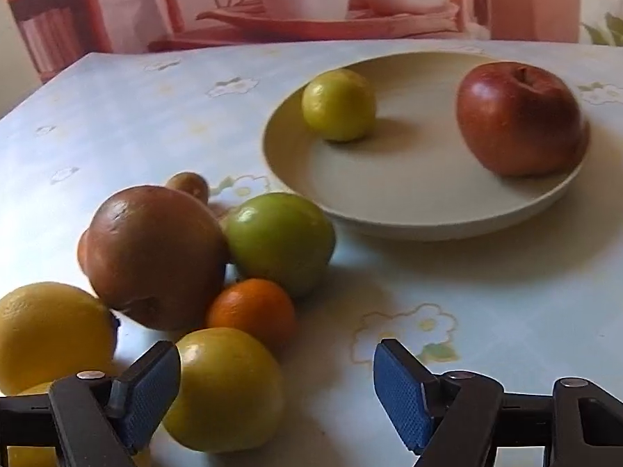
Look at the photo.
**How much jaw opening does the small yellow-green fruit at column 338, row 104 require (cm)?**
That'd be about 4.7 cm.

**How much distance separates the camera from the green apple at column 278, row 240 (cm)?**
21.7 cm from the camera.

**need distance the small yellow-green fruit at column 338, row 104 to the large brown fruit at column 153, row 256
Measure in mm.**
Somewhere around 158 mm.

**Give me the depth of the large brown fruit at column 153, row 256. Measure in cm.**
Around 20.7 cm.

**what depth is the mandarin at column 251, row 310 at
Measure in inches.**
Maybe 7.9 in.

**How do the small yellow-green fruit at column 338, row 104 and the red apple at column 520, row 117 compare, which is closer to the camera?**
The red apple is closest.

